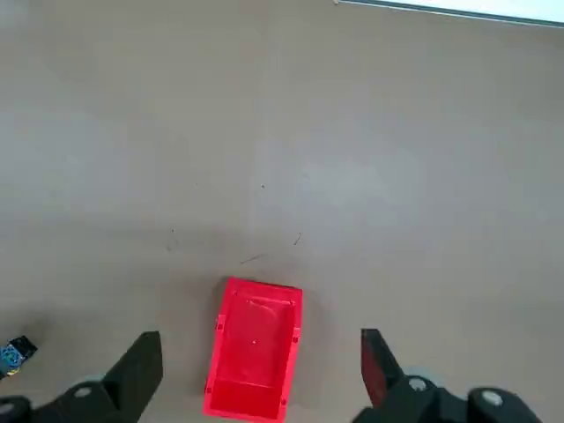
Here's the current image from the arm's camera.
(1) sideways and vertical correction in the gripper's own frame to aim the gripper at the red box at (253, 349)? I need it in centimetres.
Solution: 3.9 cm to the left and 19.9 cm down
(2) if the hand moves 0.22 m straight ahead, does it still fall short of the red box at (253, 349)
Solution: yes
